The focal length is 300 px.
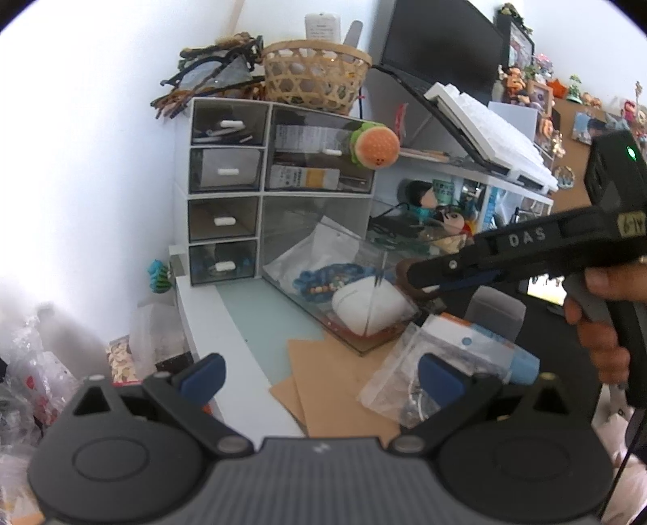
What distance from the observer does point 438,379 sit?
108mm

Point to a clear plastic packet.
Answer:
(409, 380)

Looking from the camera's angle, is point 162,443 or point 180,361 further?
point 180,361

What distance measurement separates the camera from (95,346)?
387 millimetres

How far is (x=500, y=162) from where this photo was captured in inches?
11.36

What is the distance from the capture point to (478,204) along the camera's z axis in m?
0.315

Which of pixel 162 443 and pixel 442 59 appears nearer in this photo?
pixel 162 443

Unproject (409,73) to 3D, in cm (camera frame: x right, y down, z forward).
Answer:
(15.0, -35.7, 39.4)

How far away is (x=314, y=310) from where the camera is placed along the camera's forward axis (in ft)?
0.889

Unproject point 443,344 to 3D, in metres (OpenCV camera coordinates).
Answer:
(0.096, 0.047, 0.217)

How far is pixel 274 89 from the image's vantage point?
0.818 ft

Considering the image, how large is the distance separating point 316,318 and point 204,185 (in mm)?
160

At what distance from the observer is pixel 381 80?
441 mm

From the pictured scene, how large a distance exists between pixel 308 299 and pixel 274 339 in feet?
0.180

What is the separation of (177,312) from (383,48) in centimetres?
51.2

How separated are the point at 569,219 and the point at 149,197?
447 millimetres

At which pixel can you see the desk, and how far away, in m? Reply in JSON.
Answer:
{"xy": [251, 323], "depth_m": 0.249}

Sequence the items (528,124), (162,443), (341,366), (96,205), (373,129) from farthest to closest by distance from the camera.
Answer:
(528,124), (96,205), (373,129), (341,366), (162,443)

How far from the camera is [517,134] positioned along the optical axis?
0.400 meters
